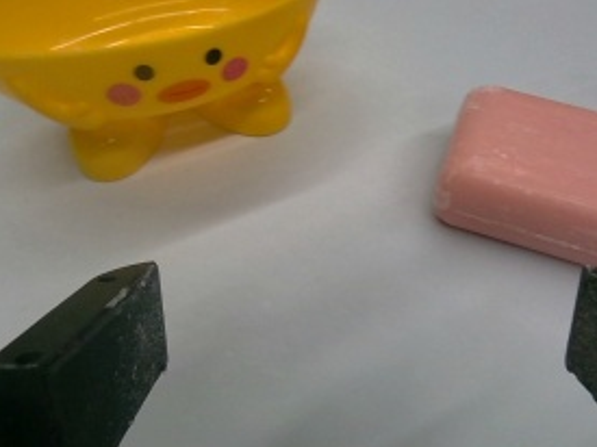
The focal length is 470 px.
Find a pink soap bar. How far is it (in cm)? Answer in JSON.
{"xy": [567, 176], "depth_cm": 14.7}
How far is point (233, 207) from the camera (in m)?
0.174
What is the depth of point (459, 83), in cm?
21.6
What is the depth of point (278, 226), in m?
0.169
